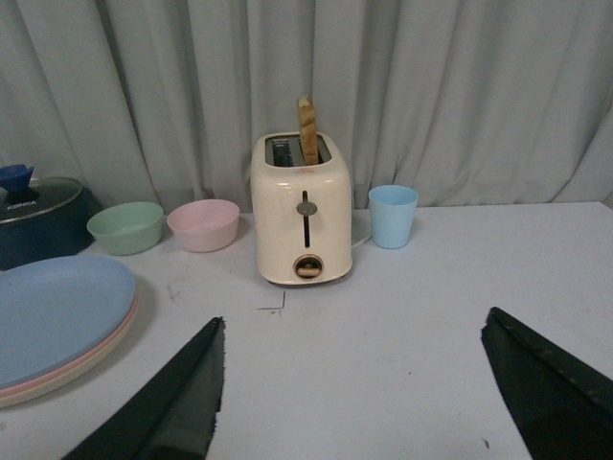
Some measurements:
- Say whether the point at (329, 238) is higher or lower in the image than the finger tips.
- In the image, the point at (329, 238) appears higher than the finger tips.
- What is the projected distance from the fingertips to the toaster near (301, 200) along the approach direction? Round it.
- The toaster near (301, 200) is 34 cm ahead.
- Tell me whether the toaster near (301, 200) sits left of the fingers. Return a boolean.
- True
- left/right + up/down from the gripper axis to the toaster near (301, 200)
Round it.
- You'd move 2 cm to the left and 12 cm down.
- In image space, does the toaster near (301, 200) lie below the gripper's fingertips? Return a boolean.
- False.
